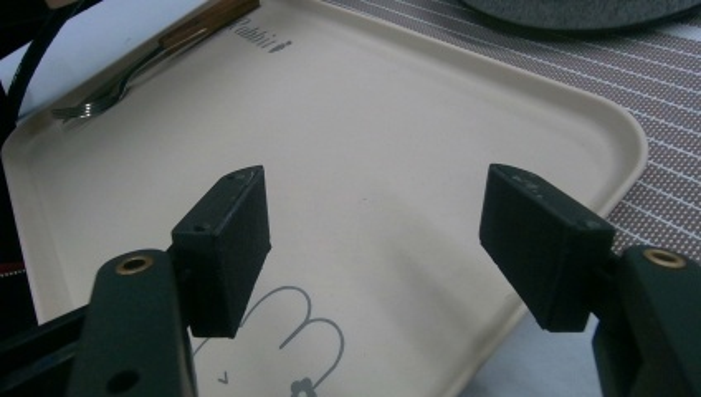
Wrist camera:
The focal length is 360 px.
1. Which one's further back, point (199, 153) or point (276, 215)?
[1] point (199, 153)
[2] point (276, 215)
1
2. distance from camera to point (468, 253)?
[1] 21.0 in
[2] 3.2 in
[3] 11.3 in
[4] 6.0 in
4
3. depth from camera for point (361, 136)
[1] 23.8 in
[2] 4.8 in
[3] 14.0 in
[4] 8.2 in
4
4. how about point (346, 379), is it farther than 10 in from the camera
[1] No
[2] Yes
1
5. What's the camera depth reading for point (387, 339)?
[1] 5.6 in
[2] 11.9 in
1
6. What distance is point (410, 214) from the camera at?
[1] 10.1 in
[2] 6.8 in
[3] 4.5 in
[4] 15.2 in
2
